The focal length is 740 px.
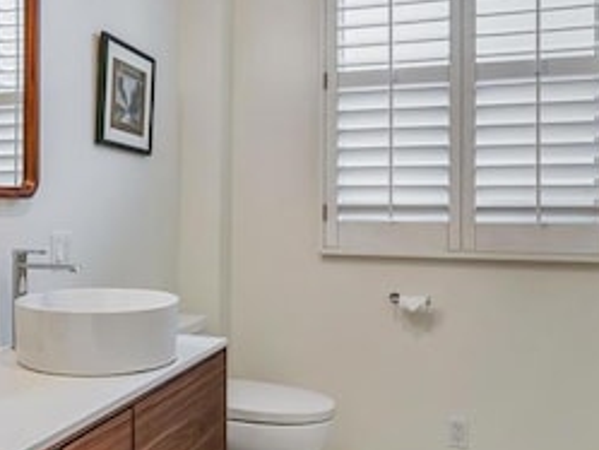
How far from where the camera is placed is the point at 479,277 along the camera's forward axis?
9.48 feet

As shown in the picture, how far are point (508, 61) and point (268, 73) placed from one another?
0.91 meters

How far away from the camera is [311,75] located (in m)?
3.02

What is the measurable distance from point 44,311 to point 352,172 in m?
1.65

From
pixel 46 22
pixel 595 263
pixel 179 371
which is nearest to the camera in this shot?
pixel 179 371

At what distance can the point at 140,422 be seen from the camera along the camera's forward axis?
151 cm

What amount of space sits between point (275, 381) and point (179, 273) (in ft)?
1.95

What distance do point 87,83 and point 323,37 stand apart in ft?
3.56

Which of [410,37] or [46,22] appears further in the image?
[410,37]

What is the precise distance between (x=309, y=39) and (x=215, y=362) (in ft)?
5.12

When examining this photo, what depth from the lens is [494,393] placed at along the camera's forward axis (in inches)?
114

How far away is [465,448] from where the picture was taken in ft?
9.61

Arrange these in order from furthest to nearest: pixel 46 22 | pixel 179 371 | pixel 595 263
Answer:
pixel 595 263, pixel 46 22, pixel 179 371

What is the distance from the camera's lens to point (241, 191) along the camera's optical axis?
3.10 metres

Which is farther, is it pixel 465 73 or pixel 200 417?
pixel 465 73

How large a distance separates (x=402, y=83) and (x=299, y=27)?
19.1 inches

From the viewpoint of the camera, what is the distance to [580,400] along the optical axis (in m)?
2.84

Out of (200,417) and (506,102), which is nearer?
(200,417)

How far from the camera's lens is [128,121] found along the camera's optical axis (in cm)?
251

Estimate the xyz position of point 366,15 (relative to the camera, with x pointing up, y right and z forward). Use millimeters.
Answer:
(809, 244, 2957)

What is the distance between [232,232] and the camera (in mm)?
3101

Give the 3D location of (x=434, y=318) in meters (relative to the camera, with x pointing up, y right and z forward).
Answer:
(-0.36, 0.49, 2.93)

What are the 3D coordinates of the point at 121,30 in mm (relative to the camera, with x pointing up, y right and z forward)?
(668, -615, 2490)
